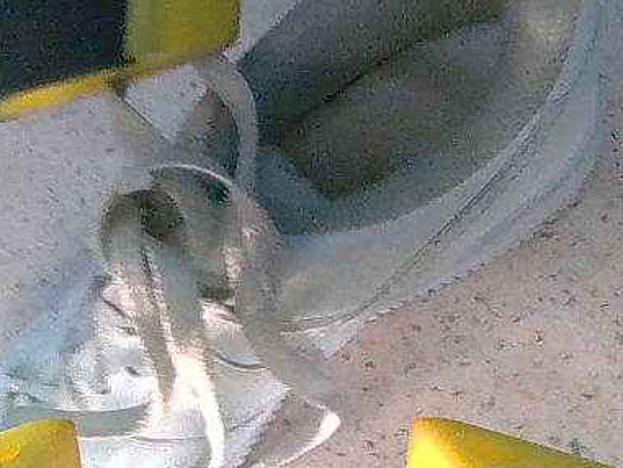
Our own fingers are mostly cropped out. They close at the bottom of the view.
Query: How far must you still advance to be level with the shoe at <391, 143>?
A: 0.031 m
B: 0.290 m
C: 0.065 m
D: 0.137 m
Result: D
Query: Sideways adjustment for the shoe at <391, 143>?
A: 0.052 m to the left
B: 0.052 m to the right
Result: B
